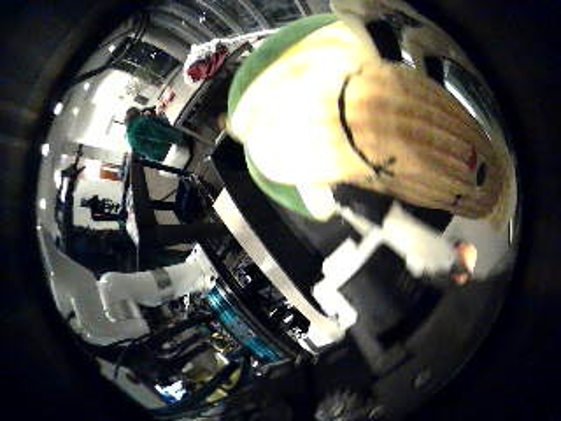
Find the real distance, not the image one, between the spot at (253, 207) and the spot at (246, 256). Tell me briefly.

approx 0.853 m

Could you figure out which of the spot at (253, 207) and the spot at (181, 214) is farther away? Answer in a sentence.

The spot at (181, 214) is deeper.

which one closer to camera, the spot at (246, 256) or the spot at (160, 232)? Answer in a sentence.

The spot at (160, 232) is nearer the lens.

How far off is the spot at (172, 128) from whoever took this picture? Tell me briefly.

Looks like 1.212 m.

